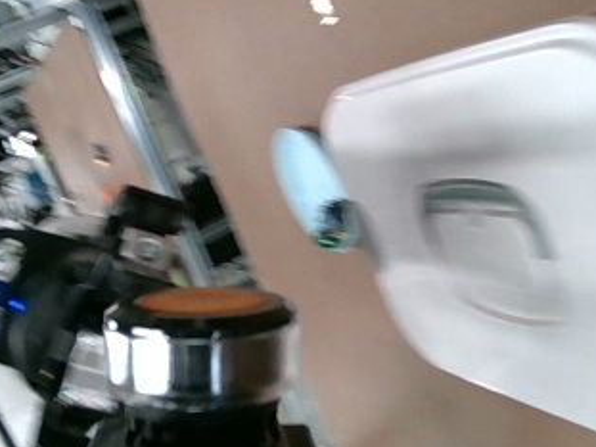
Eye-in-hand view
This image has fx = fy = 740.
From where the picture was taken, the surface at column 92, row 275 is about 0.32 m away.
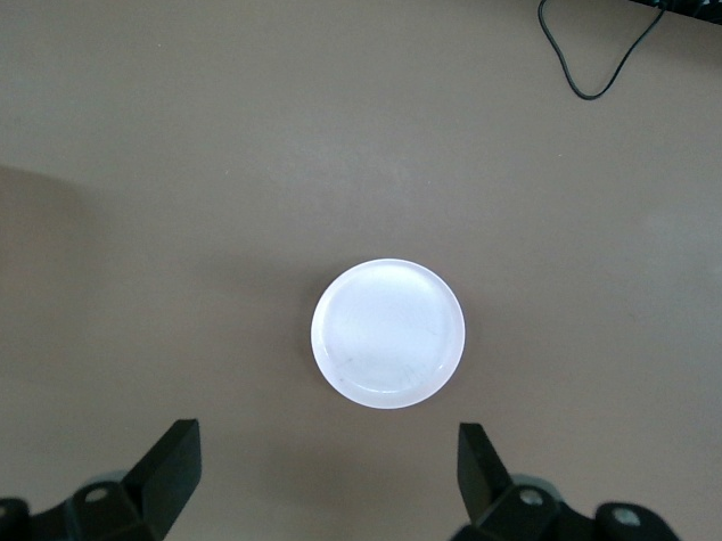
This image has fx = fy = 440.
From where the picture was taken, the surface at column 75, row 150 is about 0.52 m away.
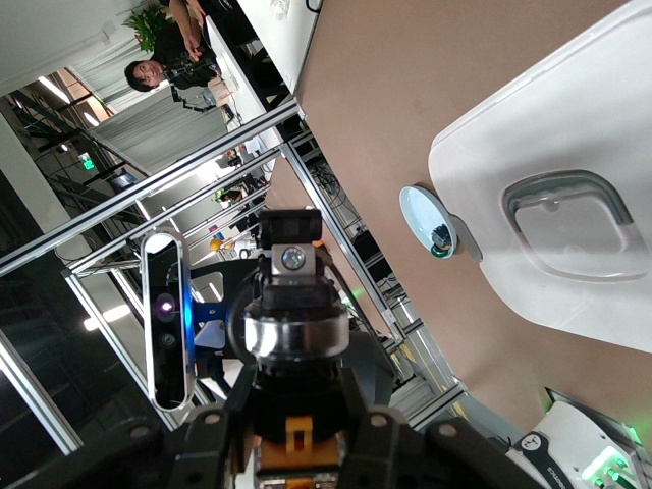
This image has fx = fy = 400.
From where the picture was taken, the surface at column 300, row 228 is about 0.15 m away.
